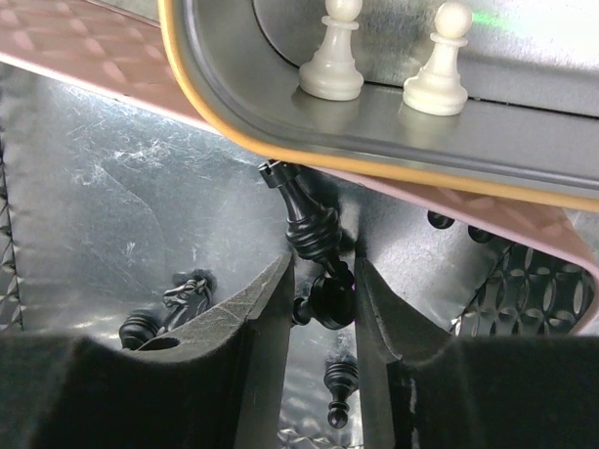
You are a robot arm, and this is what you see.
With respect to the fingertips, the yellow tin at (209, 107) shows up on the left side of the frame.
The way the black knight at (182, 297) must go, vertically in the frame, to land at the yellow tin at (209, 107) is up.
In terms of distance from the viewer, the yellow tin at (209, 107) is, compared with the black knight at (182, 297), closer.
